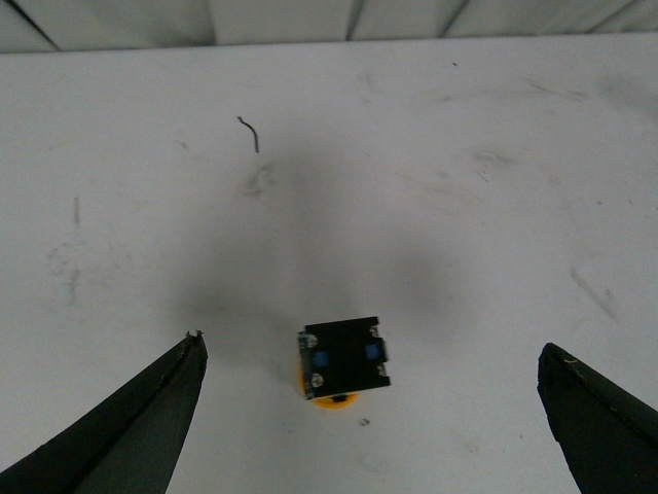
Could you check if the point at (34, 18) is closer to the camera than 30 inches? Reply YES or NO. YES
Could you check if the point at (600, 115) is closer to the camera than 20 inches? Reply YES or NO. YES
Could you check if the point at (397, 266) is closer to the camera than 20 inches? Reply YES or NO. YES
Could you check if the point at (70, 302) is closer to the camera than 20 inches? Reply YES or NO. YES
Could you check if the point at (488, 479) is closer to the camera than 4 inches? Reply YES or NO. NO
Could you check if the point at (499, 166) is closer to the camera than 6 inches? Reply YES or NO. NO
